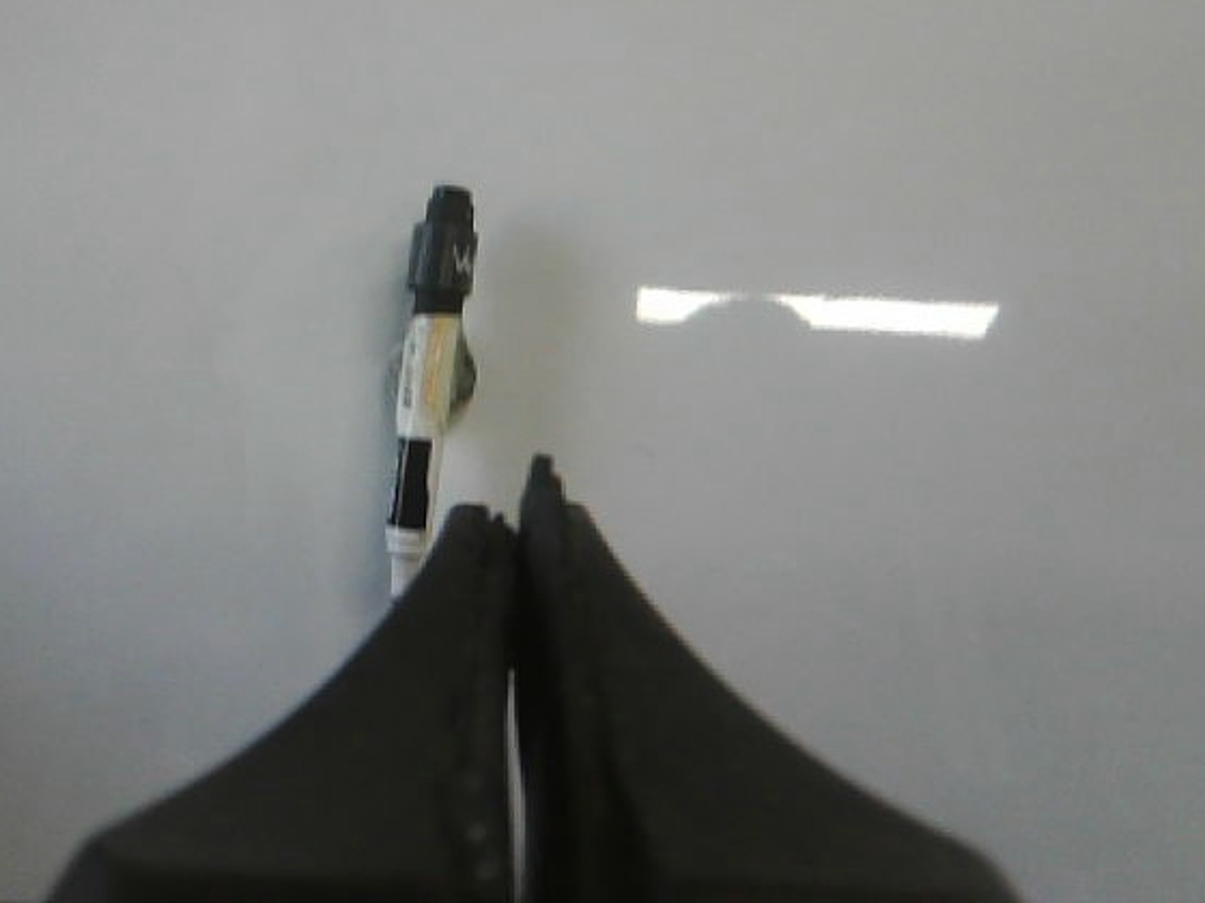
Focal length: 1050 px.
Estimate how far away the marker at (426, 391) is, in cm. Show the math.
Physical size ≈ 1.8 cm
Opposite edges: (398, 388), (453, 395)
Size in the image = √((453 - 398)² + (395 - 388)²) = 55 px
Distance from the camera = focal length · physical size / size in the image = 1050 · 1.8 / 55 = 34.4 cm
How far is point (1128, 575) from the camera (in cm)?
34.4
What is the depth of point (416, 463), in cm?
33.2
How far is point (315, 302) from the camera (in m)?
0.362
